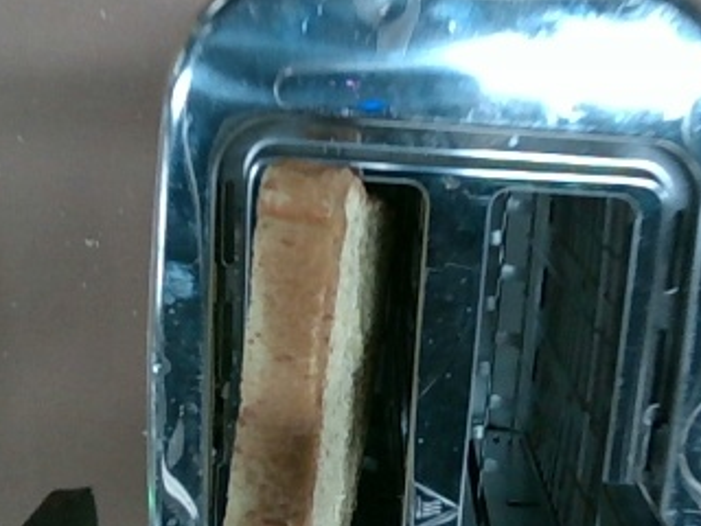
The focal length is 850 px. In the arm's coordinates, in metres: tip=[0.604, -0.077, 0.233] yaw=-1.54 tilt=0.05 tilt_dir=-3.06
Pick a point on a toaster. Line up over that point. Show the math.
Toaster: at (456, 36)
Where the gripper would land: (360, 399)
Gap right in the image: about 0.024 m
Gap up in the image: about 0.089 m
Image right, in the arm's axes = (cos(yaw), sin(yaw)) = (cos(-1.54), sin(-1.54)) = (0.031, -1.000)
Image up, in the arm's axes = (-sin(yaw), cos(yaw)) = (1.000, 0.031)
Move = gap right * image right + gap up * image up = 0.024 * (0.031, -1.000) + 0.089 * (1.000, 0.031) = (0.090, -0.021) m
Target = tip + move = (0.604, -0.077) + (0.090, -0.021) = (0.694, -0.098) m
Distance to move = sqrt(0.090^2 + (-0.021)^2) = 0.092 m
Already lined up (within 0.02 m)? 0.092 >= 0.02, so no
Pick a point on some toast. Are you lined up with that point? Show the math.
Toast: at (296, 410)
Where the gripper would land: (360, 399)
Gap right in the image: about -0.012 m
Gap up in the image: about 0.012 m
Image right, in the arm's axes = (cos(yaw), sin(yaw)) = (cos(-1.54), sin(-1.54)) = (0.031, -1.000)
Image up, in the arm's axes = (-sin(yaw), cos(yaw)) = (1.000, 0.031)
Move = gap right * image right + gap up * image up = -0.012 * (0.031, -1.000) + 0.012 * (1.000, 0.031) = (0.012, 0.012) m
Target = tip + move = (0.604, -0.077) + (0.012, 0.012) = (0.616, -0.065) m
Distance to move = sqrt(0.012^2 + 0.012^2) = 0.017 m
Lined up (within 0.02 m)? 0.017 < 0.02, so yes
